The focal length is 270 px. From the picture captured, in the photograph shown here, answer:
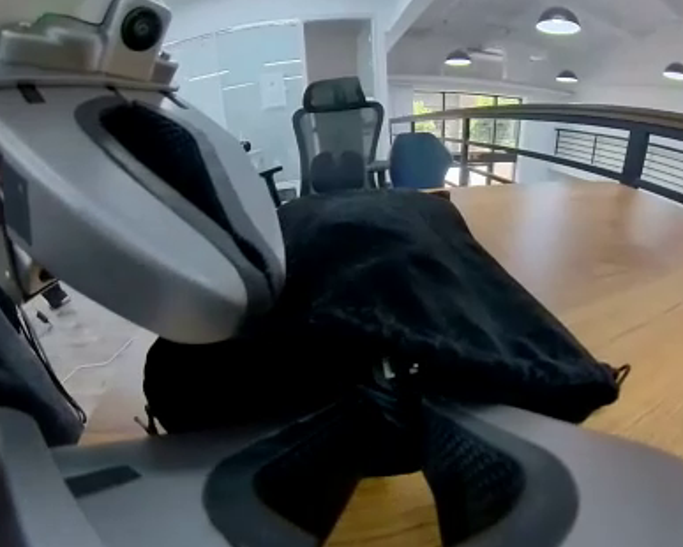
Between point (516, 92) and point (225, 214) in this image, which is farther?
point (516, 92)

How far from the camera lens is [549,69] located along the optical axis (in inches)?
138.01

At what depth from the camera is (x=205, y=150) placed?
86 millimetres

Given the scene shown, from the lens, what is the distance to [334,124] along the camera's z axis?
1.301m

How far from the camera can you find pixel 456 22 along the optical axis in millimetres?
3231

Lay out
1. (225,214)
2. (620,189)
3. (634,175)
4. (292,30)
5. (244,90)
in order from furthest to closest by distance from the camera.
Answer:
1. (244,90)
2. (292,30)
3. (634,175)
4. (620,189)
5. (225,214)

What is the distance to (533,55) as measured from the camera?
3.382 metres

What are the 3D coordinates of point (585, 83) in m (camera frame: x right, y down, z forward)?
(4.890, -4.044, 3.309)

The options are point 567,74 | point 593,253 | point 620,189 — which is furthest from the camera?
point 567,74

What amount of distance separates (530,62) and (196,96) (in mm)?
5908

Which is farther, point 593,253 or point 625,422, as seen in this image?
point 593,253

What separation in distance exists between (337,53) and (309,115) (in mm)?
2567

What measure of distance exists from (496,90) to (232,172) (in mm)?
6462

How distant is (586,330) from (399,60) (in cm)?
563.3

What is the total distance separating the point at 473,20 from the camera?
10.283 ft

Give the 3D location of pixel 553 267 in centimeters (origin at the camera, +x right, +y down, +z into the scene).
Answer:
(20.9, -0.4, 21.2)

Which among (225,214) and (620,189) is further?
(620,189)

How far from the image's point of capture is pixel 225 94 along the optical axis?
301.8 cm

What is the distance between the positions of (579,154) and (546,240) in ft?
22.905

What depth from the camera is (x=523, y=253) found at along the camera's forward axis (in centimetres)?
24.3

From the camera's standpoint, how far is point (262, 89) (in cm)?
302.2

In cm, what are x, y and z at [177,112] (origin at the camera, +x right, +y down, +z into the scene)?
(-6.8, -6.2, 9.2)

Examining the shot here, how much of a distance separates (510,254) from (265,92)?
150.12 inches
